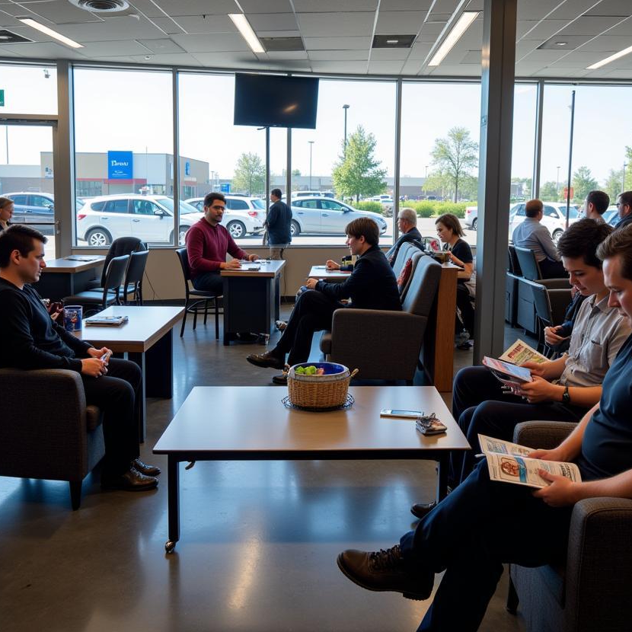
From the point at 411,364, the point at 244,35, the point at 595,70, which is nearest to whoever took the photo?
the point at 411,364

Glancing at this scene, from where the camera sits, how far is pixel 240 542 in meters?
2.63

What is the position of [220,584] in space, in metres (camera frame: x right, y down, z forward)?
(-0.34, 0.95, 2.34)

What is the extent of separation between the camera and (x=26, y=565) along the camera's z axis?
246cm

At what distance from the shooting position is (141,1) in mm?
5798

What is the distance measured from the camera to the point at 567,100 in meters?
9.26

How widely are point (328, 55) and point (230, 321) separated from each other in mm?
3739

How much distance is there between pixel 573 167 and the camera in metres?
9.36

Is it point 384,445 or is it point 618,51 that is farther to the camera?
point 618,51

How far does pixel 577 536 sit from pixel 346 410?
1.36 meters

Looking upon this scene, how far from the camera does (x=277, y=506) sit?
2942 mm

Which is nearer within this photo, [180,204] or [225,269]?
[225,269]

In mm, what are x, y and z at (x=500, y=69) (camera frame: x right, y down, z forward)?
(1144, -1528, 4021)

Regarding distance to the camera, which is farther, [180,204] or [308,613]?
[180,204]

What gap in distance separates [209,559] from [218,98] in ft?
24.5

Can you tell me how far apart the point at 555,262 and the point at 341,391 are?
448cm

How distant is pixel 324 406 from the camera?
2806mm

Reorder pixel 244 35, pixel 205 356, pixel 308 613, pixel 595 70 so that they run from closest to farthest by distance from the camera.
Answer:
pixel 308 613, pixel 205 356, pixel 244 35, pixel 595 70

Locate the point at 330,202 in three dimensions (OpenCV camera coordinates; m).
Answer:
(0.20, -1.65, 9.44)

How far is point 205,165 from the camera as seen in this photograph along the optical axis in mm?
9009

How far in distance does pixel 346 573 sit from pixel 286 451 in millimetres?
473

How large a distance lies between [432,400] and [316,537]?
0.80 meters

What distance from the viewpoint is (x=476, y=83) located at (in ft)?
30.0
